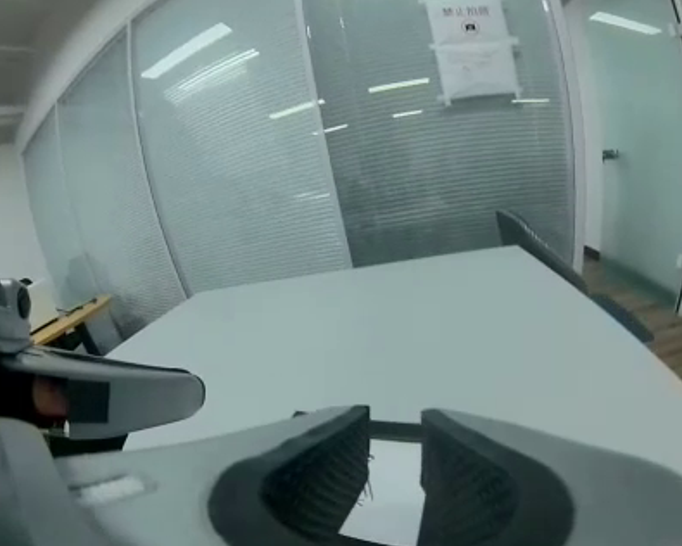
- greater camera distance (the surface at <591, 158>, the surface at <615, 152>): The surface at <591, 158>
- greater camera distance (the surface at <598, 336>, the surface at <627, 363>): The surface at <598, 336>
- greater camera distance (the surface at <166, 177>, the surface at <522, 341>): The surface at <166, 177>
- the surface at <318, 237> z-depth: 1.30 metres
